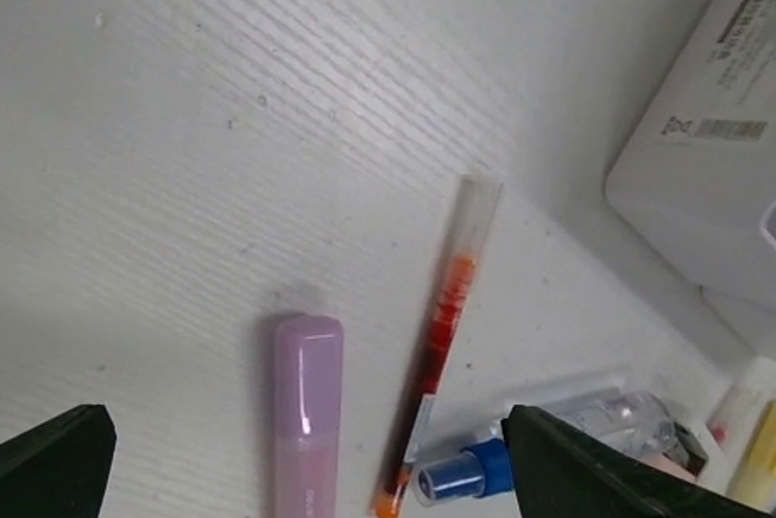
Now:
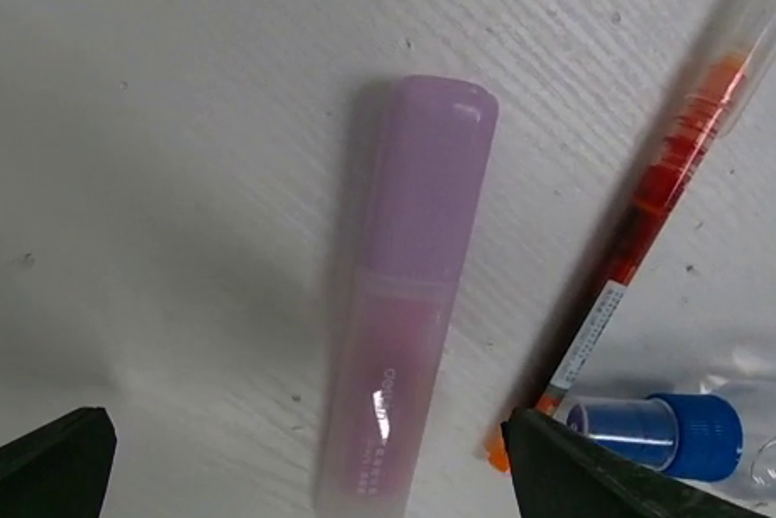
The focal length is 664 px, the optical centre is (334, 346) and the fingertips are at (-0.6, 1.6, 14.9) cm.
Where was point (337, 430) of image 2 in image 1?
out of view
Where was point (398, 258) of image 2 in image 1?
[302, 428]
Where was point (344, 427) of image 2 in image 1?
out of view
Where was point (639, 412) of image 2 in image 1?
[458, 463]
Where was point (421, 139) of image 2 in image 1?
[303, 360]
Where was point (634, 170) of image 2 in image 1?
[424, 324]
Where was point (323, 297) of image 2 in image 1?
[250, 446]
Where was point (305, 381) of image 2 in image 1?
[249, 506]
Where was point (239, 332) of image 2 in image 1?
[201, 490]
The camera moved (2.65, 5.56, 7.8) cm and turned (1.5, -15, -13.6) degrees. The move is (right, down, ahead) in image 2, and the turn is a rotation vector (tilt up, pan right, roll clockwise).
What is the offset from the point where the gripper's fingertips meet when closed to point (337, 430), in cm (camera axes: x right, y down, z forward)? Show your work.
Same point in image 1: out of view, so can't triangulate
Estimated depth ≈ 16.5 cm
Right of the camera = (x − centre x) × depth ÷ focal length = (337 − 334) × 16.5 ÷ 664 = 0.1 cm
Down from the camera = (y − centre y) × depth ÷ focal length = (430 − 346) × 16.5 ÷ 664 = 2.1 cm
From the fingertips = (right, down, depth) − fingertips = (0.1, 2.1, 16.5) − (-0.6, 1.6, 14.9) = (0.7, 0.5, 1.6) cm
Between the fingers? maybe
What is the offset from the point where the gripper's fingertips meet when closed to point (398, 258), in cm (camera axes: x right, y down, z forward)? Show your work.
Same point in image 1: (302, 428)
Lens distortion: small
Without the rotation = (302, 428) rotated by (-1.5, 15, 13.6) degrees = (455, 458)
Disparity in y = 458 − 258 = 200 px
Pixels from centre = 458 − 346 = 112 px
Depth = (focal length × move down − pixels from centre × move ahead) ÷ disparity = (664 × 5.56 − 112 × 7.8) ÷ 200 = (3691.84 − 873.6) ÷ 200 = 2818.24 ÷ 200 = 14.1 cm
Right of the camera = (x − centre x) × depth ÷ focal length = (398 − 334) × 14.1 ÷ 664 = 1.4 cm
Down from the camera = (y − centre y) × depth ÷ focal length = (258 − 346) × 14.1 ÷ 664 = -1.9 cm
From the fingertips = (right, down, depth) − fingertips = (1.4, -1.9, 14.1) − (-0.6, 1.6, 14.9) = (2.0, -3.5, -0.8) cm
Between the fingers? no
